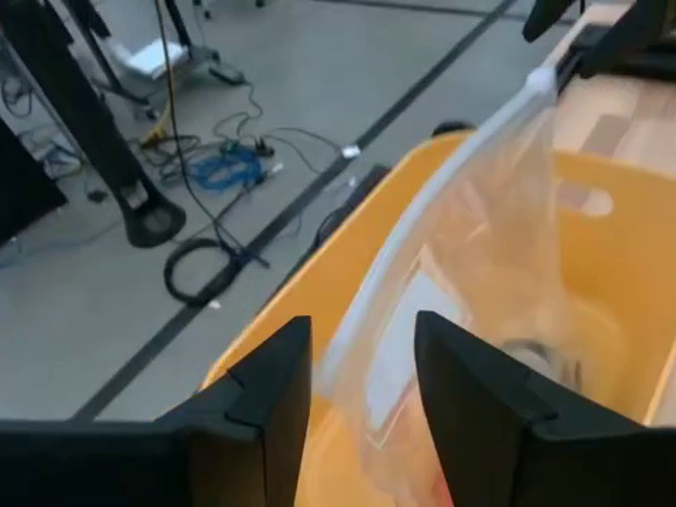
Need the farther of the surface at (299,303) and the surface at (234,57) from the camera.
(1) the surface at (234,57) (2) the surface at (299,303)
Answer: (1) the surface at (234,57)
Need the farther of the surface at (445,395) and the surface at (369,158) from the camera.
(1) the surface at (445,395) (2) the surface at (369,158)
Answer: (2) the surface at (369,158)
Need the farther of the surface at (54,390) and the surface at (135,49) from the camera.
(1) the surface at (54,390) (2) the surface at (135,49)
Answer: (2) the surface at (135,49)
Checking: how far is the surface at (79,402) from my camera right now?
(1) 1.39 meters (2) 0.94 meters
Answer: (1) 1.39 meters
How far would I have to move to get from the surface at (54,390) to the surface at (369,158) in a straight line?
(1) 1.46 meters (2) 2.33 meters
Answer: (1) 1.46 meters
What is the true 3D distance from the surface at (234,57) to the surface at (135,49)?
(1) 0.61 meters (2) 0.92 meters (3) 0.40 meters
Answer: (1) 0.61 meters
